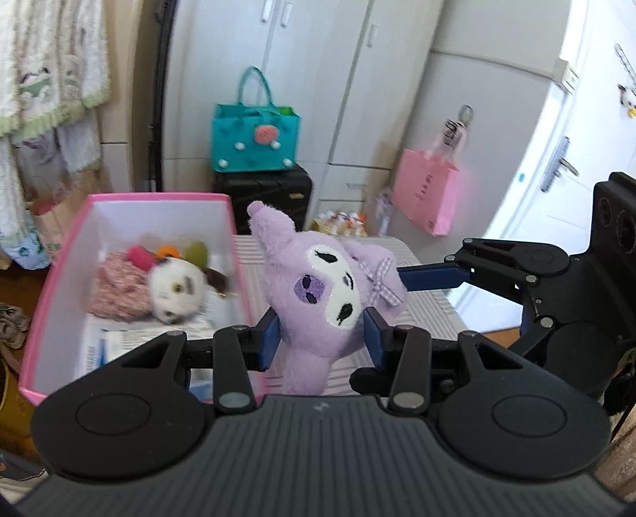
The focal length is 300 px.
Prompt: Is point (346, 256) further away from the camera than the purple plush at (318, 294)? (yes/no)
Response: yes

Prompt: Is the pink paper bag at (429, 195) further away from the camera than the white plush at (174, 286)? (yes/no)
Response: yes

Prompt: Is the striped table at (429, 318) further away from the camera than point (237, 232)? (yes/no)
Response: no

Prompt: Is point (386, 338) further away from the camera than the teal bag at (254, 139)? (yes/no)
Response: no

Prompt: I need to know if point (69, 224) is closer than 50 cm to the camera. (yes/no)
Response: no

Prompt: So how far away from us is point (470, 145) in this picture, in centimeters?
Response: 93.9

